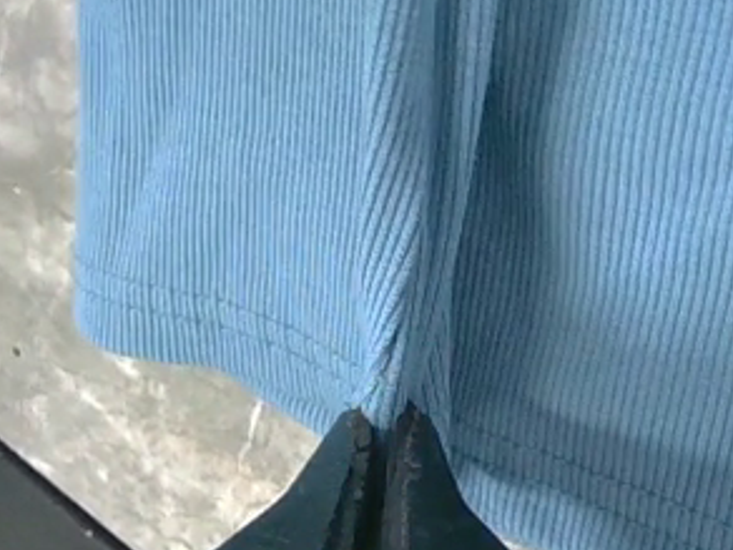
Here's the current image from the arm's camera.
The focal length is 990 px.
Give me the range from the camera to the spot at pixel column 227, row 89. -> 18.2 cm, roughly.
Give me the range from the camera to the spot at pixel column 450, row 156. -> 14.6 cm, roughly.
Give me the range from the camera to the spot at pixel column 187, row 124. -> 19.0 cm, roughly.
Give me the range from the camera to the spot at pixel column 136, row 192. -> 20.2 cm, roughly.
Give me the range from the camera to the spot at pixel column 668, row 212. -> 13.2 cm, roughly.
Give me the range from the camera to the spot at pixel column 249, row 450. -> 21.1 cm, roughly.
